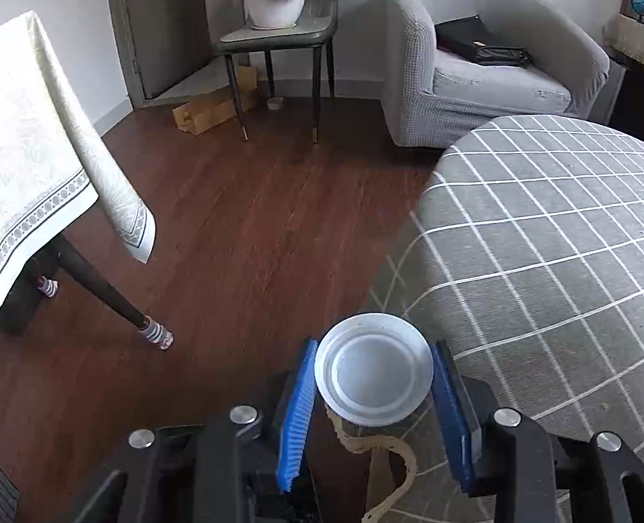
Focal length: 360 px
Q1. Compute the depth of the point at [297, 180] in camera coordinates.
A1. approx. 45.0 in

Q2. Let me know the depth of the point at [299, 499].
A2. approx. 19.8 in

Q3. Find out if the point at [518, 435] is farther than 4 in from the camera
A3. nope

